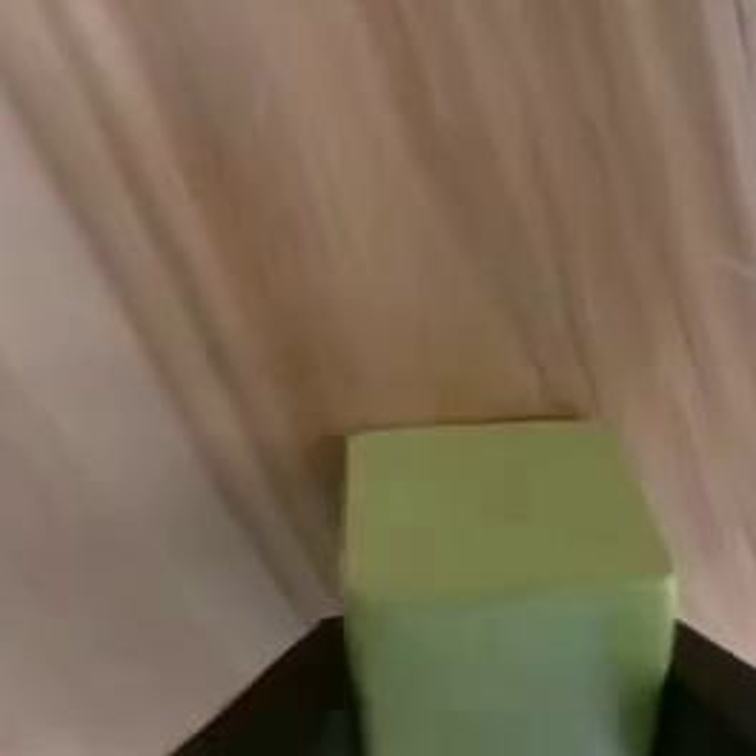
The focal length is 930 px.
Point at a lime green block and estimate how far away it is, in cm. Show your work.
Pixel: (508, 562)
Endpoints: (361, 698), (659, 685)
Span in the image = √((659 - 361)² + (698 - 685)²) = 298 px
Physical span ≈ 2.8 cm
Distance = focal length · physical span / span in the image = 930 · 2.8 / 298 = 8.7 cm
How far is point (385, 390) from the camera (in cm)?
10.8
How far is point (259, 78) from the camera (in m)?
0.089
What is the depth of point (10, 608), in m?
0.122
